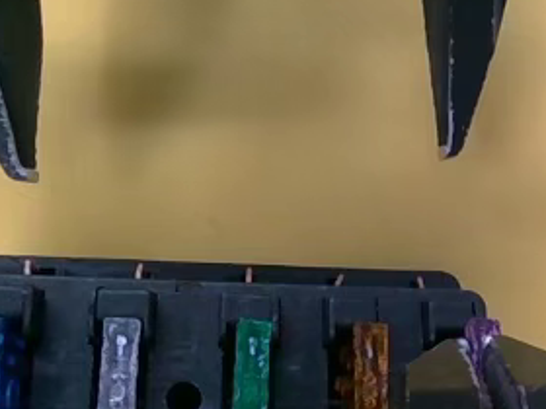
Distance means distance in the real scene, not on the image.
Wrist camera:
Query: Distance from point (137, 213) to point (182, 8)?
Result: 5.0 centimeters
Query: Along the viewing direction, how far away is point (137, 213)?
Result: 15.3 centimeters
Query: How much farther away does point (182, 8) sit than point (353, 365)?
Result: 6.5 centimeters
